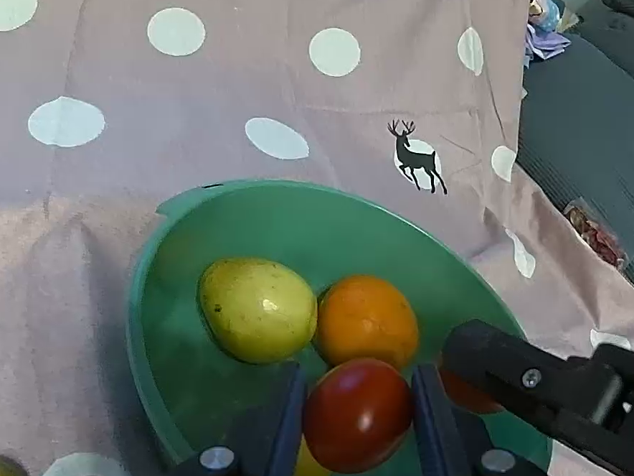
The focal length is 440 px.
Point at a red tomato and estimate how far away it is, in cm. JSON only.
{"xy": [357, 413], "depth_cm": 10.8}
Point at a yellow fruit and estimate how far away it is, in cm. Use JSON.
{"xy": [257, 309], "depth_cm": 20.4}
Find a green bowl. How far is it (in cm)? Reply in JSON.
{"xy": [329, 235], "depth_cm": 25.6}
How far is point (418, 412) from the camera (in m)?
0.105
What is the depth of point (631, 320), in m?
0.529
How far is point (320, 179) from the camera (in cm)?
39.2
